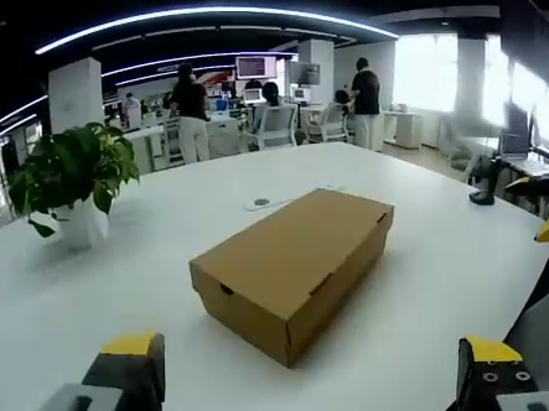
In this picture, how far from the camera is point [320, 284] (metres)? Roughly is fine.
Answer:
About 0.25 metres.
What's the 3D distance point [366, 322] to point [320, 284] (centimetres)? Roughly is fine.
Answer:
About 11 centimetres.
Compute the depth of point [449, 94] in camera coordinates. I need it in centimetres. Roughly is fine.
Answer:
About 348 centimetres.
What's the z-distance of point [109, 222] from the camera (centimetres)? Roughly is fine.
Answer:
About 64 centimetres.
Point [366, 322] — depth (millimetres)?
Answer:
About 303 millimetres.
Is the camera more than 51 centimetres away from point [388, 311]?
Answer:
Nope.
